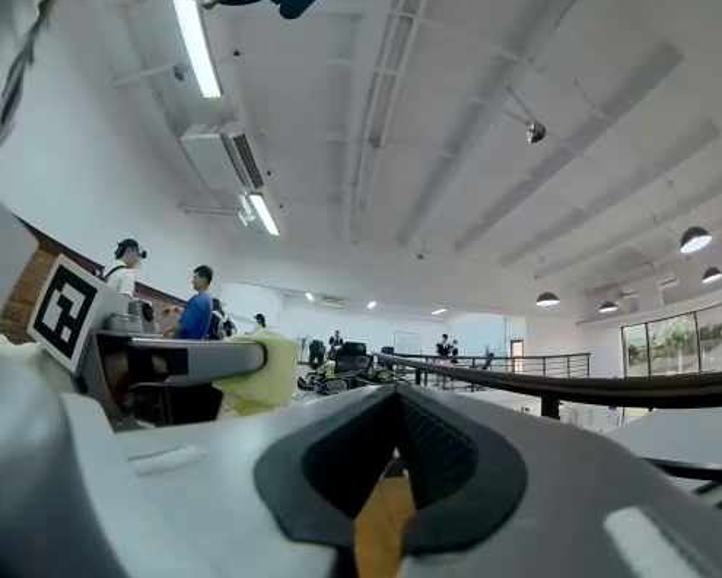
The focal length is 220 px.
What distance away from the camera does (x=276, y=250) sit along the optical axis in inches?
198.09

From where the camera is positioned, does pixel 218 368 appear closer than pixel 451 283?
Yes

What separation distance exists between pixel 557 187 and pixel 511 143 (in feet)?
4.213

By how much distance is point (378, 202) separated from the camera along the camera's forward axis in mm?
3800

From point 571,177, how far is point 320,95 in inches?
147.24

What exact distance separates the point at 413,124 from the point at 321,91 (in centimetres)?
115.4

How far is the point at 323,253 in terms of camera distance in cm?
502.6

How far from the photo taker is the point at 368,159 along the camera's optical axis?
2.703m

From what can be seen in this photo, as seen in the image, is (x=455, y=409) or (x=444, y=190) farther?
(x=444, y=190)

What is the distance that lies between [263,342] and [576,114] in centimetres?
355.7

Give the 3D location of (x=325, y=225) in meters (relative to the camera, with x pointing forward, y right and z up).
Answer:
(4.583, -0.758, 1.331)

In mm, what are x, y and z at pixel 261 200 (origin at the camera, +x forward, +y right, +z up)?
(3029, -1480, 1265)

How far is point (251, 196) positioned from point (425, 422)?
3.529 m

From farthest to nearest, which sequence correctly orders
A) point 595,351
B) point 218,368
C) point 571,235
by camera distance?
point 595,351
point 571,235
point 218,368

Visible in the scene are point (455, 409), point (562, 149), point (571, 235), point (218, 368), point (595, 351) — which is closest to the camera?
point (455, 409)

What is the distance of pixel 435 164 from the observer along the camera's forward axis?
111.18 inches

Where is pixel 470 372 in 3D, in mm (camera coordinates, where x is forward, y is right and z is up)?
(1105, 599, -481)

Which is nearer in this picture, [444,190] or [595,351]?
[444,190]

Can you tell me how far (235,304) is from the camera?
5203 millimetres

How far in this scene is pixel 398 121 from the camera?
7.379 ft

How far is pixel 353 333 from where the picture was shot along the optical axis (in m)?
5.633

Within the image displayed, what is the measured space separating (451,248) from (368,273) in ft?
6.824

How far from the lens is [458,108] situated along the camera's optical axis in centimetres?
192.7
